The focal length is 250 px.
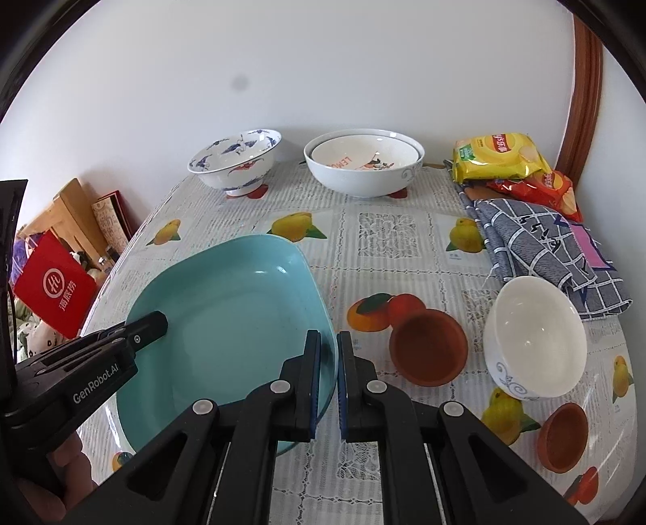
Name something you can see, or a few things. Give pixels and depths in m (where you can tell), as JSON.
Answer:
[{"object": "checked cloth", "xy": [541, 242]}, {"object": "small white bowl", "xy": [533, 339], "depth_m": 0.201}]

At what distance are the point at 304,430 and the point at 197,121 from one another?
611 millimetres

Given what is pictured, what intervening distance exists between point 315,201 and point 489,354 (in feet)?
1.05

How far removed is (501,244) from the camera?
25.7 cm

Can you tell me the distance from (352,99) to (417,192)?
22.6 centimetres

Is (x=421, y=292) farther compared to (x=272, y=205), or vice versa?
(x=272, y=205)

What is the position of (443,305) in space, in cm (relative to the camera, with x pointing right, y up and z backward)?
(12.3, -3.2, -24.7)

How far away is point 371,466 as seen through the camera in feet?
0.52

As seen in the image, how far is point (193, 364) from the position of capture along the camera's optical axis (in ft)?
0.44

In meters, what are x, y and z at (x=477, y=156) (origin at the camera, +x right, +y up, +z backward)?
(0.252, 0.202, -0.332)

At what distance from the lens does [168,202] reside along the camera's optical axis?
0.45m

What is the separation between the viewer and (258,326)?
0.474ft

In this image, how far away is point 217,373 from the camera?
0.13 meters

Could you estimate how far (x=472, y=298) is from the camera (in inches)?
9.81

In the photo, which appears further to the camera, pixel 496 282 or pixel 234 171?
pixel 234 171

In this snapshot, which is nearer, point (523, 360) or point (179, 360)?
point (179, 360)

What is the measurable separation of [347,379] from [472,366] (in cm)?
18.8

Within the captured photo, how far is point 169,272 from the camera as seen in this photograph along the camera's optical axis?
0.15 m
